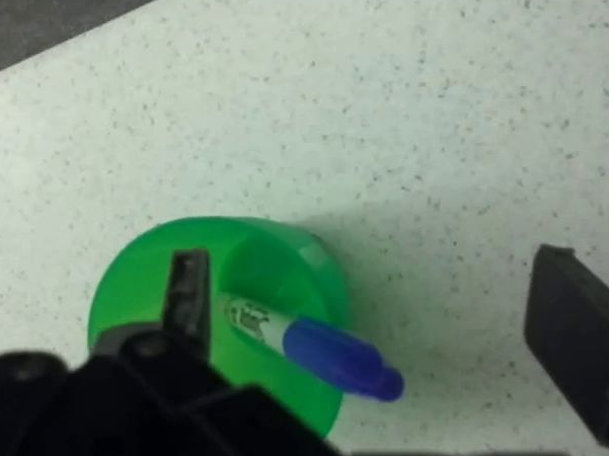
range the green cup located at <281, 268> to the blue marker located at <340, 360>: 0.052 metres
